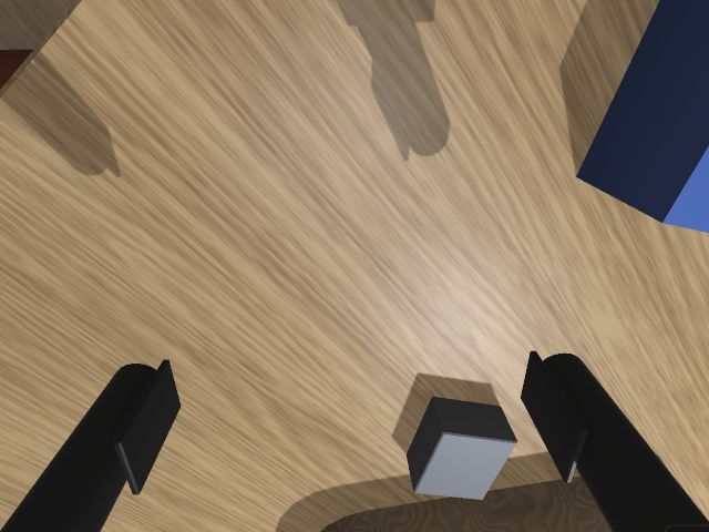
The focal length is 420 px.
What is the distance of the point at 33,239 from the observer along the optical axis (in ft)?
0.483

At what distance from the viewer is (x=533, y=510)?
0.714 feet

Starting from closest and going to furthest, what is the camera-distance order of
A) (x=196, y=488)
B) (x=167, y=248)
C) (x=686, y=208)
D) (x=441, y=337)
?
(x=686, y=208) → (x=167, y=248) → (x=441, y=337) → (x=196, y=488)

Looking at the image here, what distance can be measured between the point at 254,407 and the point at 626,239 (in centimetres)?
17.1

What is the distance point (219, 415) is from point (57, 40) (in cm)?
15.3

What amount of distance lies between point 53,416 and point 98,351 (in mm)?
45

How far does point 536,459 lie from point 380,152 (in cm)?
18.4

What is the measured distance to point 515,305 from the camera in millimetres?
173

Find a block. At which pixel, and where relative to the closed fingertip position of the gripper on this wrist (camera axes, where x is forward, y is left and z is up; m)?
[459, 448], offset (0.073, -0.046, -0.050)

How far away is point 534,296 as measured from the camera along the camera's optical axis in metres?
0.171

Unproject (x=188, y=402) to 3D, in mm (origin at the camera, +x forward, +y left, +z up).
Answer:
(187, 74, -61)

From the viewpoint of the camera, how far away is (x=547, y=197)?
0.151 m

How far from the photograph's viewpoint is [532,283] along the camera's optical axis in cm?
16.8

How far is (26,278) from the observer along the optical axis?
15.4 centimetres

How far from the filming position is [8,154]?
0.133 metres

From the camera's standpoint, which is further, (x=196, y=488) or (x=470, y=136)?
(x=196, y=488)

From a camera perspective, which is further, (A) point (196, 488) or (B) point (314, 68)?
(A) point (196, 488)

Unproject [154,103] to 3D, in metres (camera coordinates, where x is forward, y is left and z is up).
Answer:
(0.129, 0.062, 0.050)
